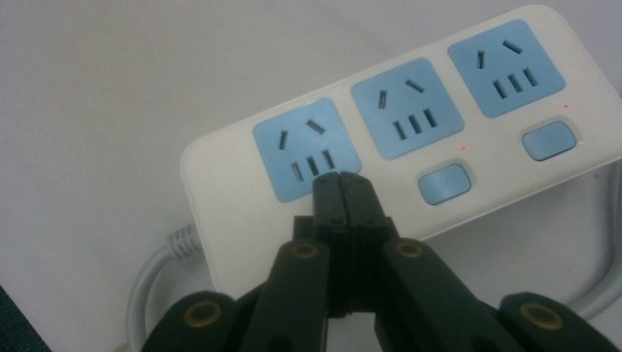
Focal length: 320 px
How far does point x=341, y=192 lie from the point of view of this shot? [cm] The camera is 8.7 cm from point x=341, y=192.
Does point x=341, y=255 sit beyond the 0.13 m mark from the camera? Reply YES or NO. NO.
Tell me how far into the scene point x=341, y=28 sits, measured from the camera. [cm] 16.6 cm or so.
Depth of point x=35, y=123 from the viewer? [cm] Maybe 16.7 cm.
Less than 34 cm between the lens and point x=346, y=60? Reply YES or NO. YES.
